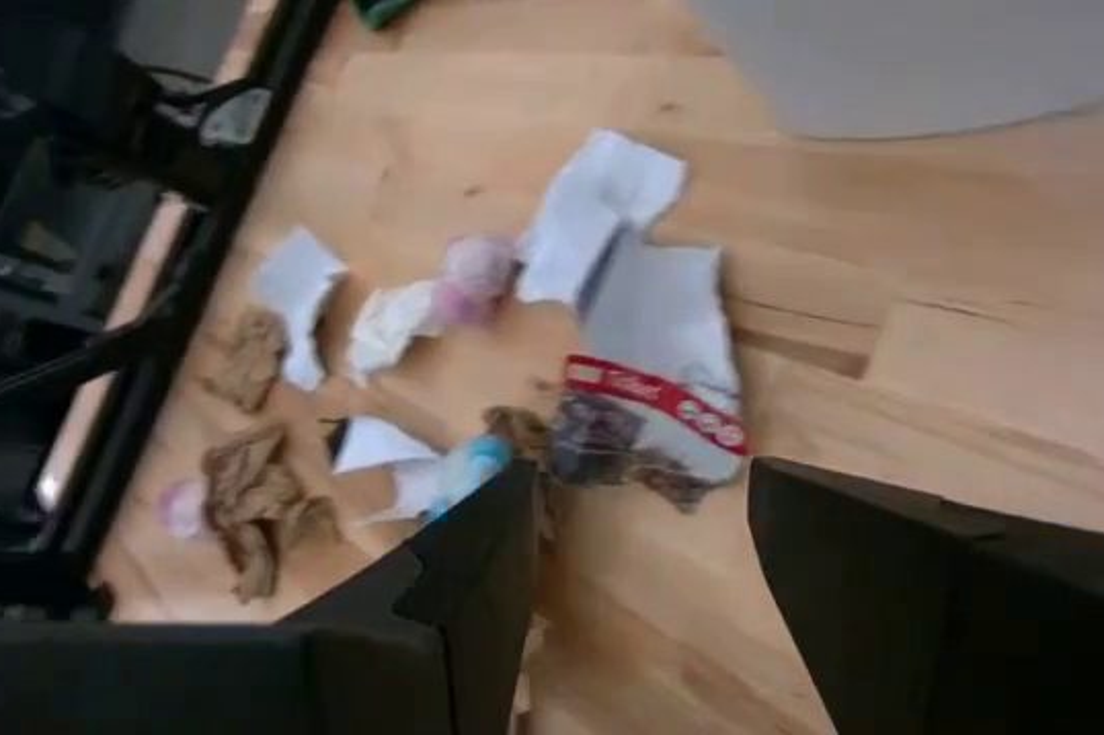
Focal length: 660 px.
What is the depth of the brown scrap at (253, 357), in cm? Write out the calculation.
Actual size ≈ 7.5 cm
Edge pixels: (227, 402), (277, 317)
Size in the image = √((277 - 227)² + (402 - 317)²) = 99 px
Depth = focal length × actual size / size in the image = 660 × 7.5 / 99 = 50.0 cm
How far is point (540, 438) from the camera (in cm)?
30.3
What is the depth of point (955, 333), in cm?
23.4
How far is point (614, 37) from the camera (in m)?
0.371
